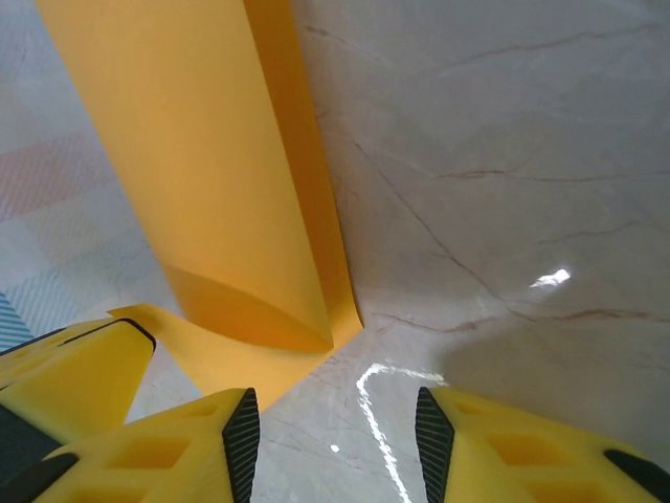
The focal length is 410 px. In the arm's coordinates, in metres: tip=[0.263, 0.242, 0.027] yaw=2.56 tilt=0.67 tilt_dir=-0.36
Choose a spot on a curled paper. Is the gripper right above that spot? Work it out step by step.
Curled paper: pixel (190, 157)
Spot straight below the gripper: (379, 359)
Error right in the picture ~ -0.055 m
Error up in the picture ~ 0.043 m
Picture right, in the arm's axes = (cos(yaw), sin(yaw)) = (cos(2.56), sin(2.56)) = (-0.836, 0.549)
Picture up, in the arm's axes = (-sin(yaw), cos(yaw)) = (-0.549, -0.836)
Move = error right * picture right + error up * picture up = -0.055 * (-0.836, 0.549) + 0.043 * (-0.549, -0.836) = (0.022, -0.066) m
New position = tip + move = (0.263, 0.242) + (0.022, -0.066) = (0.285, 0.176) m
Length of the move = sqrt(0.022**2 + (-0.066)**2) = 0.070 m
Lined up (within 0.02 m)? 0.070 >= 0.02, so no
